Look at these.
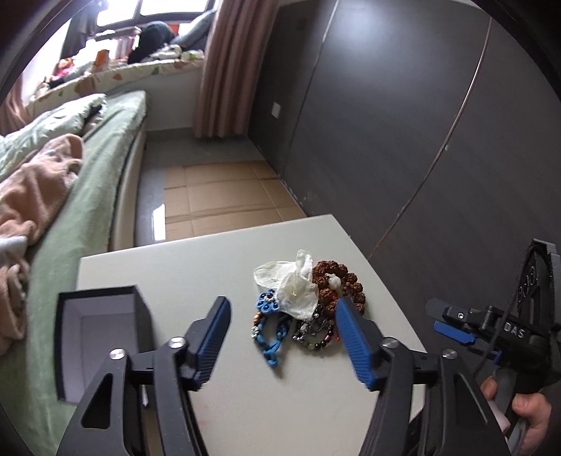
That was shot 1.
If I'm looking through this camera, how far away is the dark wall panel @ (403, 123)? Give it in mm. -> 516 mm
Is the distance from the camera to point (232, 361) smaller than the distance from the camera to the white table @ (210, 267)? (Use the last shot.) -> yes
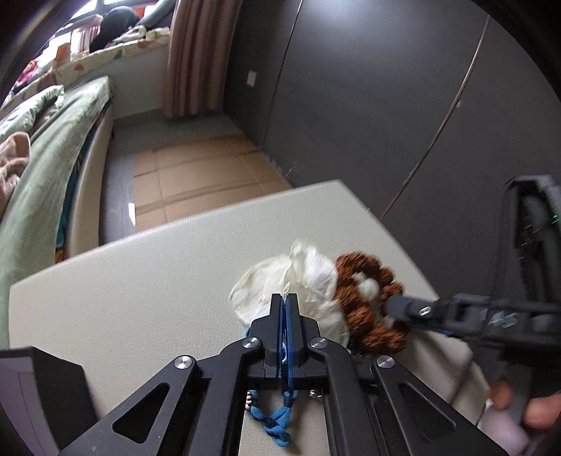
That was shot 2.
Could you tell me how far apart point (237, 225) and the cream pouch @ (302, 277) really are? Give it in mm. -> 83 mm
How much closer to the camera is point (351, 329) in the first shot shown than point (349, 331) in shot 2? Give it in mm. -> 39 mm
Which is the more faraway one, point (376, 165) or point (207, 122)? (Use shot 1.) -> point (207, 122)
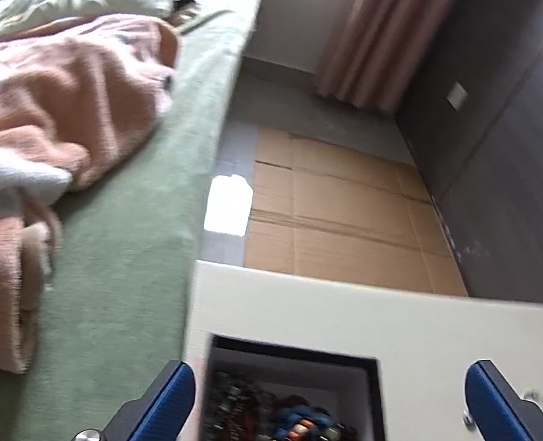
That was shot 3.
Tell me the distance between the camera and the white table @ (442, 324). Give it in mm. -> 306 mm
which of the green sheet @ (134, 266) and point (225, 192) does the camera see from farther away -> point (225, 192)
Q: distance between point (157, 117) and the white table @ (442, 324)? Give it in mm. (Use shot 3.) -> 383 mm
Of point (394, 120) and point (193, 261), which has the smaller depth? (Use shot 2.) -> point (193, 261)
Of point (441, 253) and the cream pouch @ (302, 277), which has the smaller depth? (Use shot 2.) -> the cream pouch @ (302, 277)
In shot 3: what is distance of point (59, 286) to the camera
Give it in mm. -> 240 mm
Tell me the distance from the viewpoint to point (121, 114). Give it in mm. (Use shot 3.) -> 353 mm
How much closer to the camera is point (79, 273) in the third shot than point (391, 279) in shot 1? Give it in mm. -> 435 mm
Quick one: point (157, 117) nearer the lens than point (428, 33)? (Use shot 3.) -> yes
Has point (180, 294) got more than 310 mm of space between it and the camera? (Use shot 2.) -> no
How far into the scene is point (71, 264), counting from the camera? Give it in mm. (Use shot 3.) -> 257 mm
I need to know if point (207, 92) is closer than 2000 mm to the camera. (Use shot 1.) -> yes
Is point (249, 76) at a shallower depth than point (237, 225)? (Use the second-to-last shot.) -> no
